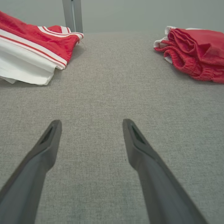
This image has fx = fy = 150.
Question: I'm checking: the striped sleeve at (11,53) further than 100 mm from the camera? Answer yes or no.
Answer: Yes.

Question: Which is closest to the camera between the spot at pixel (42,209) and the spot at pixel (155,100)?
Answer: The spot at pixel (42,209).

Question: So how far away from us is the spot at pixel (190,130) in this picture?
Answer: 208 mm.

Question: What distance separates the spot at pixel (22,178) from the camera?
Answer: 60 mm.

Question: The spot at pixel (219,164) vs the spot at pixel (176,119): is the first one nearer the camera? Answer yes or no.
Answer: Yes.

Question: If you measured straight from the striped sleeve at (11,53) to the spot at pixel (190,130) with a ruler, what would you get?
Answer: 269 mm.

